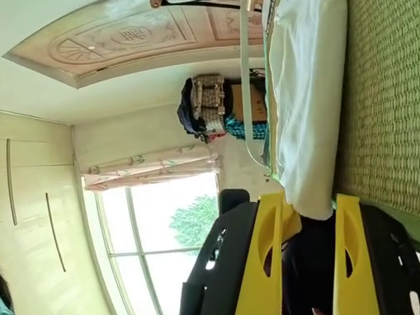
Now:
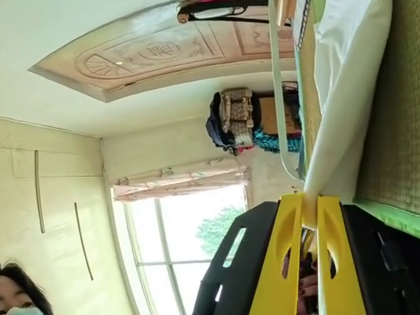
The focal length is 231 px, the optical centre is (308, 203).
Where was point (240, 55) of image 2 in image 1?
[213, 41]
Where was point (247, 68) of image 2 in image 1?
[220, 53]
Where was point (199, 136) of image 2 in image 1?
[170, 123]
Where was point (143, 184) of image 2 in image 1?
[114, 172]
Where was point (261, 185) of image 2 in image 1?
[233, 173]
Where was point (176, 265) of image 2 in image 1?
[149, 256]
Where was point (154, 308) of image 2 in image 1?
[128, 301]
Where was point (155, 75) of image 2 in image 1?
[127, 60]
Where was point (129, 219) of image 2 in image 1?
[101, 209]
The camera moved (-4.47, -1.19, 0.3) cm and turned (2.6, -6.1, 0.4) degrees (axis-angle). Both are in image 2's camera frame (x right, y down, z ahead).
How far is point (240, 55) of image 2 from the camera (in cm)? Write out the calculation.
Same point in image 1: (213, 41)
Lens distortion: too large to triangulate
Estimated depth ≈ 161.0 cm
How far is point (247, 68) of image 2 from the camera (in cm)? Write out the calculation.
Same point in image 1: (220, 53)
Lens distortion: too large to triangulate
Estimated depth ≈ 175.1 cm
